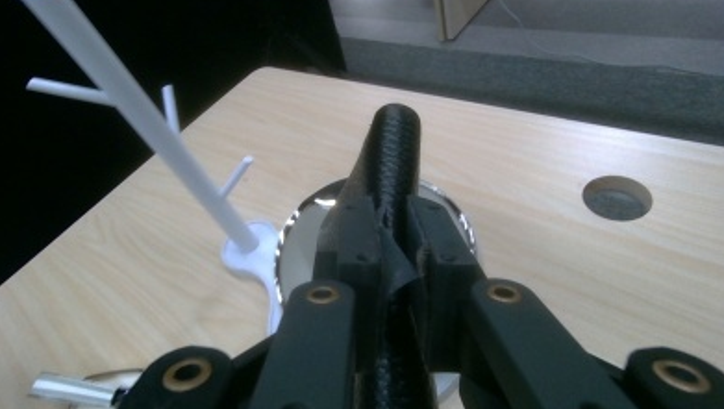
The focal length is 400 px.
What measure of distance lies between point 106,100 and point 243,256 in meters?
0.179

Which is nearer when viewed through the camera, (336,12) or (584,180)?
(584,180)

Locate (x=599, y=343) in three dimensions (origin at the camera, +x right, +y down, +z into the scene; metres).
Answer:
(0.158, 0.093, 0.272)

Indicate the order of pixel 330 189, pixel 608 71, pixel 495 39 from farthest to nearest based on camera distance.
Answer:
pixel 495 39 → pixel 608 71 → pixel 330 189

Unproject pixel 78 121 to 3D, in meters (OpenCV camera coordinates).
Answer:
(-0.610, -0.179, 0.839)

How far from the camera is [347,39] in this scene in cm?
170.3

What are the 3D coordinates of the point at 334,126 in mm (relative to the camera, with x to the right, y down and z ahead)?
(-34, -95, 489)

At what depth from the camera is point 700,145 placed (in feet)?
1.139

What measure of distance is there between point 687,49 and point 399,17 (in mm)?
994

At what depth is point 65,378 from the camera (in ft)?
1.063

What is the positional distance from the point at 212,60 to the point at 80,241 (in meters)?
0.813

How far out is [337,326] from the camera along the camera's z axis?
6.2 cm

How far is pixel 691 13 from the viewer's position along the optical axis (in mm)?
1213

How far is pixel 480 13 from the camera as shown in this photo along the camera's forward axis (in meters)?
1.531

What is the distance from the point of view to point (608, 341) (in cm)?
27.1

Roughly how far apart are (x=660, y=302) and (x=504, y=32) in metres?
1.355

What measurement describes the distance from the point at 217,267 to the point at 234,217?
0.243 feet

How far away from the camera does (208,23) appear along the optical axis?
43.51 inches

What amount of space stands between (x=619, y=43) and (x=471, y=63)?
0.438 m

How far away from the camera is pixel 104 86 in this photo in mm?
245

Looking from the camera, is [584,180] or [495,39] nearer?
[584,180]

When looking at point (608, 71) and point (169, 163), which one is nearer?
point (169, 163)

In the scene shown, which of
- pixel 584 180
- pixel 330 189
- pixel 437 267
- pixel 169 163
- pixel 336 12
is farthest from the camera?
pixel 336 12
